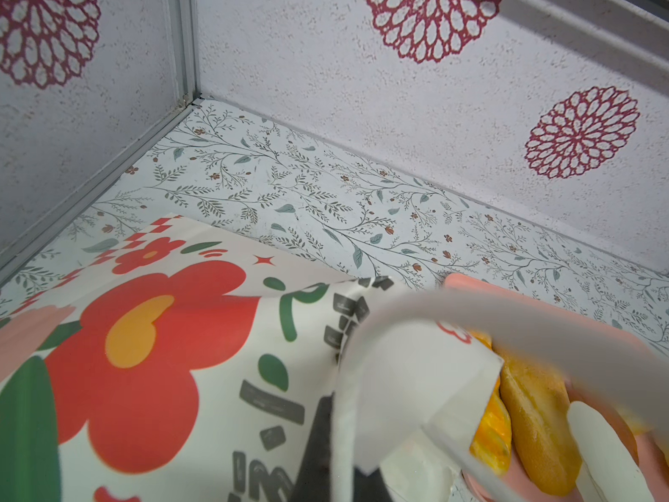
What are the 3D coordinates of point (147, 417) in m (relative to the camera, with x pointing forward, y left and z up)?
(0.121, 0.078, -0.065)

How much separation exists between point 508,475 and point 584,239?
2.000 feet

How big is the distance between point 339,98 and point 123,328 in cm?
53.4

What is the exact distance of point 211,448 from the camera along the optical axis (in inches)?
4.65

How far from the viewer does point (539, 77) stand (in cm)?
47.8

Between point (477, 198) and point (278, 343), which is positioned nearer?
point (278, 343)

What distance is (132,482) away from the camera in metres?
0.11

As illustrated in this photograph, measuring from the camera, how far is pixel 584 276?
1.842 feet

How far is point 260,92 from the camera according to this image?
57.8 centimetres

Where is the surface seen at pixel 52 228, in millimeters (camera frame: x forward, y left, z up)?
(323, 315, 24)

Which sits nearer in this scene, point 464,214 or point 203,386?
point 203,386

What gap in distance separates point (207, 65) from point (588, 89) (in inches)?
27.19

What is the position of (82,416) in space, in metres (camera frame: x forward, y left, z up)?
(0.121, 0.105, -0.065)

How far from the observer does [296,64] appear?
1.742 feet

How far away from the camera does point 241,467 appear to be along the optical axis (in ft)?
0.38

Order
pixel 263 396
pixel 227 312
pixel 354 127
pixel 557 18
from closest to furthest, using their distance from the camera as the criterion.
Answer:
pixel 263 396 < pixel 227 312 < pixel 557 18 < pixel 354 127

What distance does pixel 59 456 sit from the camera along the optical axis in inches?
4.41

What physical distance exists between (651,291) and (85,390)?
3.020 feet

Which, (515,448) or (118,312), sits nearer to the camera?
(118,312)

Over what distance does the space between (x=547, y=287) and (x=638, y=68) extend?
0.35 meters

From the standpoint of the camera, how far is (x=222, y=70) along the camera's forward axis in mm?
561

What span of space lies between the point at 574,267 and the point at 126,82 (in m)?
0.86

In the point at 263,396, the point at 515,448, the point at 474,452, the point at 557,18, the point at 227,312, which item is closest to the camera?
the point at 263,396
